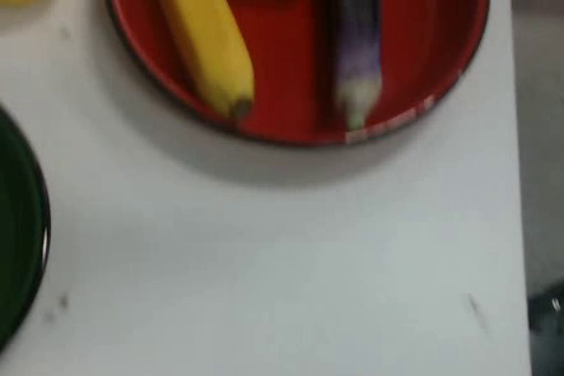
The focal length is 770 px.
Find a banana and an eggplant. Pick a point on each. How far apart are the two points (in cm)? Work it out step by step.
Banana: pixel (200, 15), depth ≈ 45.1 cm
Eggplant: pixel (364, 82), depth ≈ 46.1 cm
Offset across the image ≈ 10.3 cm
Depth offset = 46.1 − 45.1 = 1.0 cm
Total distance = √(offset across the image² + depth offset²) = √(10.3² + 1.0²) = 10.3 cm
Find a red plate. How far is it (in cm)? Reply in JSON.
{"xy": [434, 15], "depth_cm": 52.0}
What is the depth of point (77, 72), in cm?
48.5
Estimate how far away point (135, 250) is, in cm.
45.3
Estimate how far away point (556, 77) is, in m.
1.171
